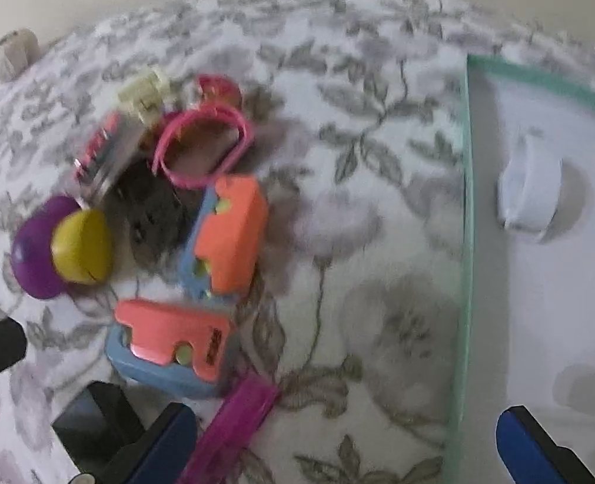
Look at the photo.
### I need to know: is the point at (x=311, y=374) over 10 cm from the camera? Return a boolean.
True

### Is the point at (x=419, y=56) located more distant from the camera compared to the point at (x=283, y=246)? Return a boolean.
True

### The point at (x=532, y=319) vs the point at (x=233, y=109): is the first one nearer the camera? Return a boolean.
True

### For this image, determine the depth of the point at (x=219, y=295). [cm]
Approximately 18.8 cm

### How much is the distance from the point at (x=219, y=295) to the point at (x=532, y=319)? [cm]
Approximately 16.5 cm

